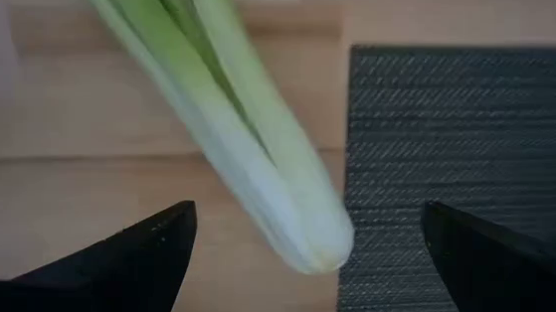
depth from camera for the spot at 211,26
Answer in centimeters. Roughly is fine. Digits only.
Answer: 17
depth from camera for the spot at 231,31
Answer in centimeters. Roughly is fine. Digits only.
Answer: 18
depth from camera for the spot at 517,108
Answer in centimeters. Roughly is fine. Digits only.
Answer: 22
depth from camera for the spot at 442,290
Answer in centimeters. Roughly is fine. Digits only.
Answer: 26
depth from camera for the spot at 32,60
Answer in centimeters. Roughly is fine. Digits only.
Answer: 20
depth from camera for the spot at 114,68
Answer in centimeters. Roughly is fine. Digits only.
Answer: 21
